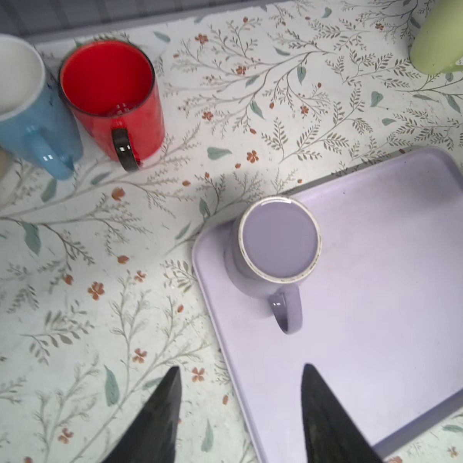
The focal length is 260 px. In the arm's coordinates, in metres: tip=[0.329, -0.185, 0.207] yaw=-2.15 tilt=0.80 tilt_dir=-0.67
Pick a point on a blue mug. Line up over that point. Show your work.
Blue mug: at (10, 100)
Spot straight below the gripper: (221, 346)
Offset right in the image ≈ -0.226 m
Offset up in the image ≈ 0.227 m
Image right, in the arm's axes = (cos(yaw), sin(yaw)) = (cos(-2.15), sin(-2.15)) = (-0.547, -0.837)
Image up, in the arm's axes = (-sin(yaw), cos(yaw)) = (0.837, -0.547)
Move = offset right × image right + offset up × image up = -0.226 × (-0.547, -0.837) + 0.227 × (0.837, -0.547) = (0.314, 0.065) m
Target = tip + move = (0.329, -0.185) + (0.314, 0.065) = (0.643, -0.120) m
Distance to move = √(0.314² + 0.065²) = 0.321 m
Lined up to begin with (within 0.02 m)? 0.321 ≥ 0.02, so no
